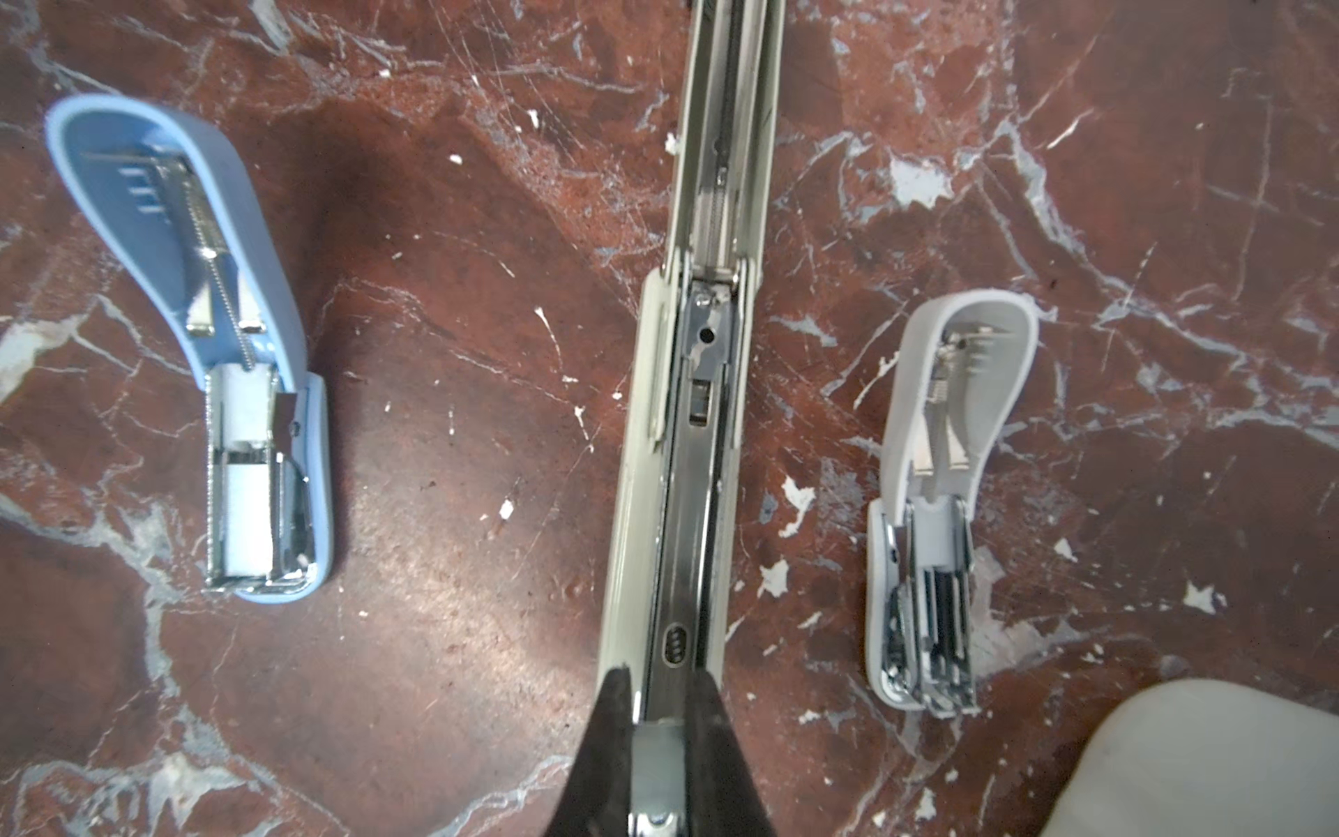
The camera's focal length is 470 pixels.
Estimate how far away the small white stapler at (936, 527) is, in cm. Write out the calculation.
True size ≈ 11.3 cm
Opposite edges: (907, 708), (975, 291)
Size in the image = √((975 − 907)² + (708 − 291)²) = 423 px
Distance = focal length × true size / size in the image = 470 × 11.3 / 423 = 12.6 cm
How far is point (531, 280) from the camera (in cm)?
14.1
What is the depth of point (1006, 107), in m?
0.152
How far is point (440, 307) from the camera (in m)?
0.139
